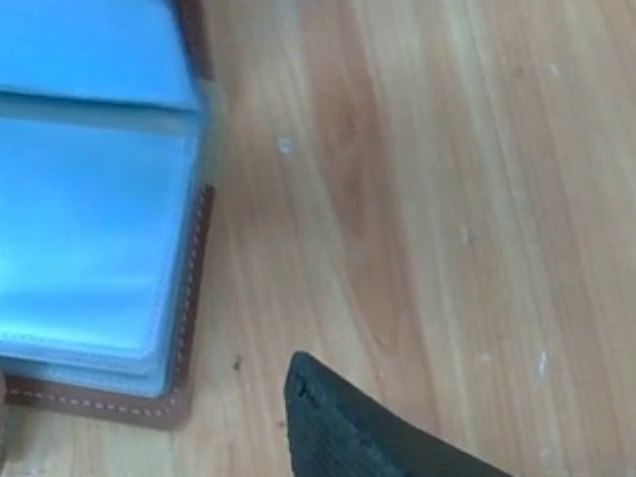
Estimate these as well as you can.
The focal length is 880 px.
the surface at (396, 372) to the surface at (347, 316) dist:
1.6 cm.
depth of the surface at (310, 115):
21.0 cm.
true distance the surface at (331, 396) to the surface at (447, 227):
9.6 cm.
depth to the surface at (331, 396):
12.1 cm.
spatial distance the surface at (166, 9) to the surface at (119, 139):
5.2 cm.
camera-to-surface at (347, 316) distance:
20.8 cm.
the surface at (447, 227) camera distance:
21.0 cm.
